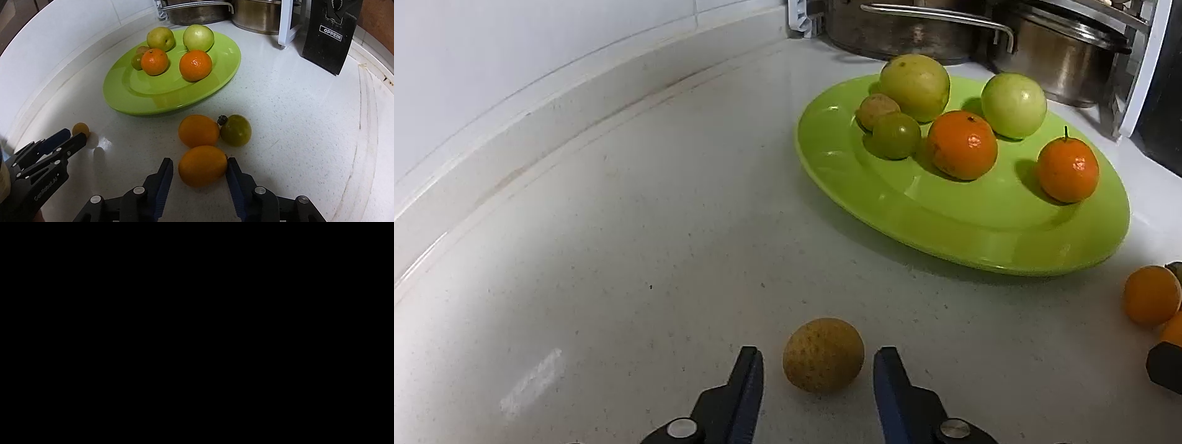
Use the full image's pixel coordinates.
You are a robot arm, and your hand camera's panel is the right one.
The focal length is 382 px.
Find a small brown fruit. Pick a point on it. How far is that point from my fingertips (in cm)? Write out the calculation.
Where the fingertips would meet: pixel (817, 360), depth ≈ 13.1 cm
Small brown fruit: pixel (823, 354), depth ≈ 11.7 cm
Forward = object depth − fingertip depth = 11.7 − 13.1 = -1.4 cm
Right of the fingertips ≈ 0.2 cm
Down from the fingertips ≈ -0.5 cm
Total distance = √(forward² + right² + down²) = √((-1.4)² + 0.2² + (-0.5)²) = 1.5 cm
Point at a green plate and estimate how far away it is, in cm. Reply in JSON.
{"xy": [971, 230], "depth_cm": 17.1}
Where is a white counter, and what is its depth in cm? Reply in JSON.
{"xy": [605, 274], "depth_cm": 17.2}
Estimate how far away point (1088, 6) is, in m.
0.209
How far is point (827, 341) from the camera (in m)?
0.119
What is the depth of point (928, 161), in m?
0.221
